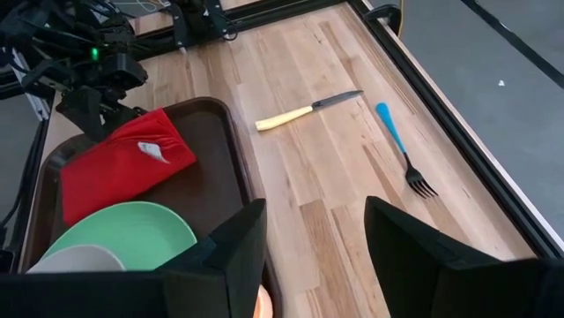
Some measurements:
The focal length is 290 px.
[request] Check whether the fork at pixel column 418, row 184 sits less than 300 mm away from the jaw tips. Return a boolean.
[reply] false
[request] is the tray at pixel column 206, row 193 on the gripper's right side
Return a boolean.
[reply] false
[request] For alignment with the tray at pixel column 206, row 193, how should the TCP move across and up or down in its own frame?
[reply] 144 mm to the left, 160 mm down
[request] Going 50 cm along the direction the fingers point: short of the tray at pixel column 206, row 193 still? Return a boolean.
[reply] false
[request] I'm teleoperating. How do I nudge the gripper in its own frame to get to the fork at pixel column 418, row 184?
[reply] 187 mm to the right, 132 mm down, 301 mm forward
